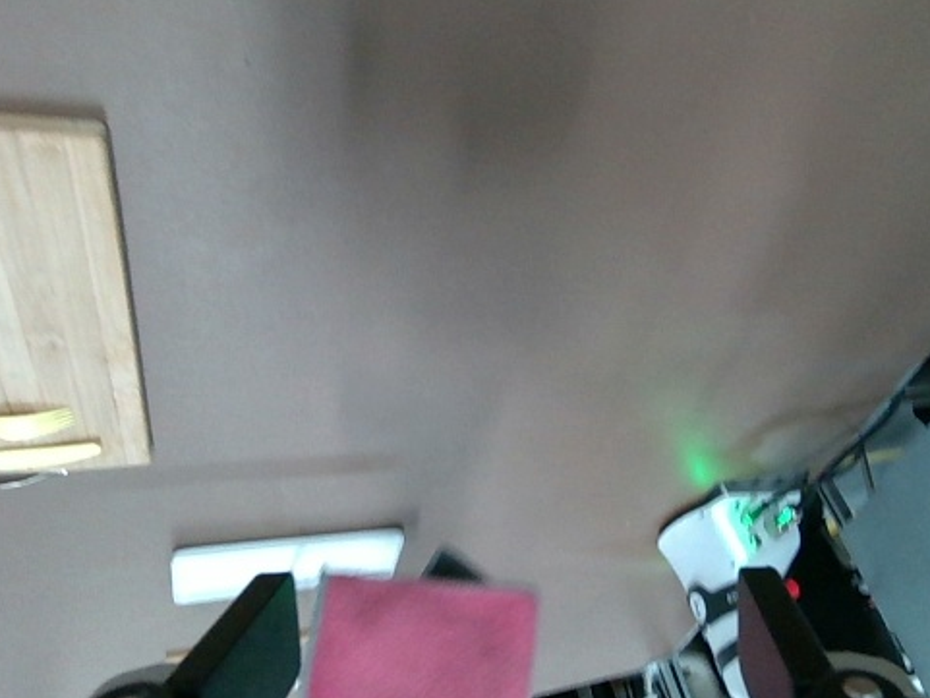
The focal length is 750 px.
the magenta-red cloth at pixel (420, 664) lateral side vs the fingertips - left
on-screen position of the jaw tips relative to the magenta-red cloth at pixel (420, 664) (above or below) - above
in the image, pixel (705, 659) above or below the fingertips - below
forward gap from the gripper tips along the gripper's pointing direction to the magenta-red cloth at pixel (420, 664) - 0.092 m
